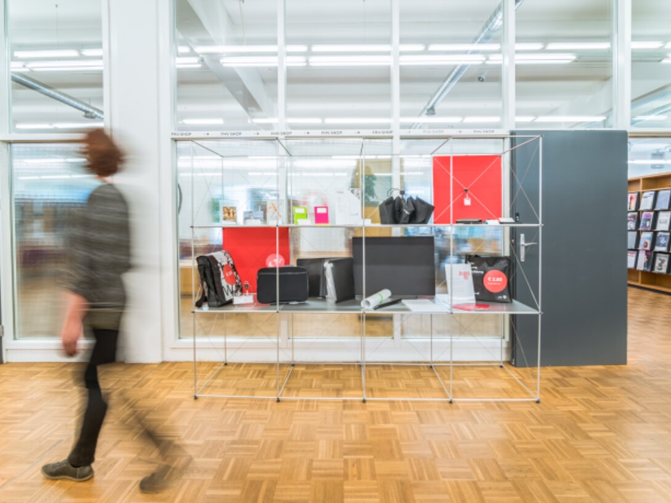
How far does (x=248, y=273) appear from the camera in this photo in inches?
143

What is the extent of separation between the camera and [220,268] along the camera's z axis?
317 cm

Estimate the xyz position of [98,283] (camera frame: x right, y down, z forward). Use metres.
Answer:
(-1.03, 0.14, 1.73)

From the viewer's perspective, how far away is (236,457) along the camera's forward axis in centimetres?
220

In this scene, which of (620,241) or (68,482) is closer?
(68,482)

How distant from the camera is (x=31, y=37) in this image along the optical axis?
4.06 m

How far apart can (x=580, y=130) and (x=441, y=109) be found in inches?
49.9

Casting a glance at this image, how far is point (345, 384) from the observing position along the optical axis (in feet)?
10.8

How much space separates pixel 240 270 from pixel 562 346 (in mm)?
3038

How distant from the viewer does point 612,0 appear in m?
3.89

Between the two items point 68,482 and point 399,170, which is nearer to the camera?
point 68,482

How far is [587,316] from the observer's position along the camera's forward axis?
3.67 meters

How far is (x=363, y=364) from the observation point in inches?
123

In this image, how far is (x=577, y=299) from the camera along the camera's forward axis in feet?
12.0

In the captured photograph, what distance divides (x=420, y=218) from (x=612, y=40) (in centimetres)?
285

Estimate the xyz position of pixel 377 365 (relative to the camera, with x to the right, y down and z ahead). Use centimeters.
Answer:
(40, 108, 377)

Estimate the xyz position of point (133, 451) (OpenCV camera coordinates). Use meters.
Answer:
(-1.15, 1.14, 2.27)

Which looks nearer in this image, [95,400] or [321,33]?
[95,400]

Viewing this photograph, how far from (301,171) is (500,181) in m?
1.86

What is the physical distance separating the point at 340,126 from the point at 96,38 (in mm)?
2529

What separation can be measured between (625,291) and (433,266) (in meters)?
1.87
